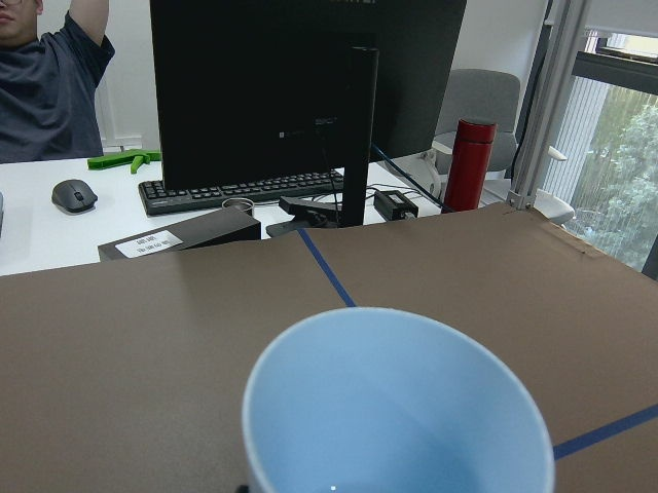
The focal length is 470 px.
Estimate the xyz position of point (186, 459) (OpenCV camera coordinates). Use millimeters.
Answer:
(-104, 156, 344)

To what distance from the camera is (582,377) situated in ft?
1.45

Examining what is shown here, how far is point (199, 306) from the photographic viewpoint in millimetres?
501

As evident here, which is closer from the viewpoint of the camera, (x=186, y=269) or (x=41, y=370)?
(x=41, y=370)

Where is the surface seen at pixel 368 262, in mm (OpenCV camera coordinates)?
(50, 22, 602)

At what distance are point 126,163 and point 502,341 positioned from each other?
3.107 ft

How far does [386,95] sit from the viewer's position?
793 millimetres

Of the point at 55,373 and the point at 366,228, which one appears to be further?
the point at 366,228

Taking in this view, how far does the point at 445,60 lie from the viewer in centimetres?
82.7

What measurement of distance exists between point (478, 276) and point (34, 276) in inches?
20.31

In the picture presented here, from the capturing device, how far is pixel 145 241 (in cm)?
67.8

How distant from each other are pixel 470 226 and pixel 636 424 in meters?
0.36

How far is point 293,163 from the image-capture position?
758 mm

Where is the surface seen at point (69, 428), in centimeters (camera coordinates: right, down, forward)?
(-19.8, 14.1, 36.1)

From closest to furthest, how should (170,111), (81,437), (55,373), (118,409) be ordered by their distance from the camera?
(81,437)
(118,409)
(55,373)
(170,111)

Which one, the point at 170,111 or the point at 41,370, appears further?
the point at 170,111

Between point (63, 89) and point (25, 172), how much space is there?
398 mm

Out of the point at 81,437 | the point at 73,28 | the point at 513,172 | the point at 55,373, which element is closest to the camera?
the point at 81,437

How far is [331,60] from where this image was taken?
0.70 m

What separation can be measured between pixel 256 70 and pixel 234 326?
0.36 m

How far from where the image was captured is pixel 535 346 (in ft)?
1.57

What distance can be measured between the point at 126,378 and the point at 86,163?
836 millimetres

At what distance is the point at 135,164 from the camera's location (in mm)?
1085
